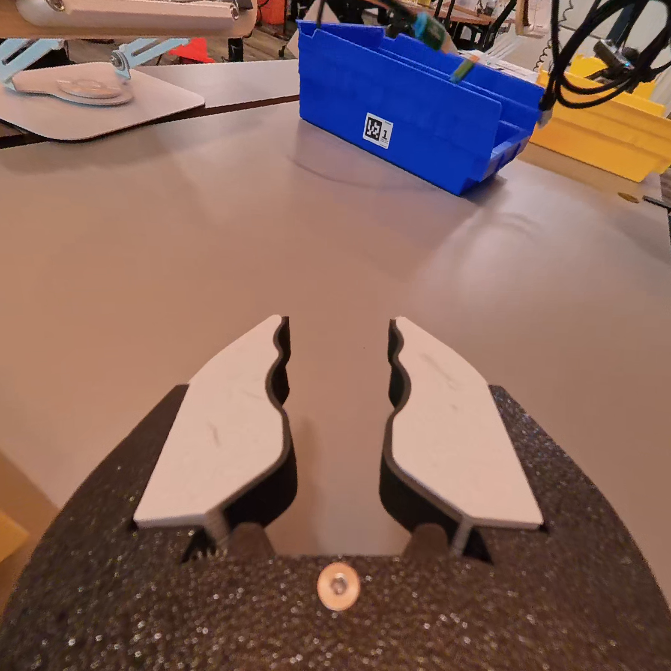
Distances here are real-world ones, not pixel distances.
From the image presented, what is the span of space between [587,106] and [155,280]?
0.733m

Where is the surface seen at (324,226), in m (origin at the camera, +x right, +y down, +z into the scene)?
(-0.009, -0.102, 0.332)

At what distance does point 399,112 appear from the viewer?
1.397 ft

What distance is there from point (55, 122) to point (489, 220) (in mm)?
470

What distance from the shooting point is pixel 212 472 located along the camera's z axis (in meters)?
0.068

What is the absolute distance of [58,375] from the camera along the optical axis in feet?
0.597

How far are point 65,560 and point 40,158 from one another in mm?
388

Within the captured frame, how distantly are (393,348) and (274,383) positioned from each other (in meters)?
0.046

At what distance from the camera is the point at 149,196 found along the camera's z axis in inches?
12.19

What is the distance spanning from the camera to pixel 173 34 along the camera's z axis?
0.352m

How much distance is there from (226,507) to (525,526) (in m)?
0.053

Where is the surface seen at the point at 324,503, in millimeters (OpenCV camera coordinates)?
(-5, 81, 163)

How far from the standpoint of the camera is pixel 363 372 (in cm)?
22.2

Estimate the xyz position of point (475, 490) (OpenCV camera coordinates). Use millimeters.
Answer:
(27, 30, 64)

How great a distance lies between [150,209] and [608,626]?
0.348 meters

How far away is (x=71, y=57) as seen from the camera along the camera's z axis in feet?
8.281

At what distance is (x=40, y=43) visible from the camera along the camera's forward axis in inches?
12.54

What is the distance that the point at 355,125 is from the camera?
0.471 meters
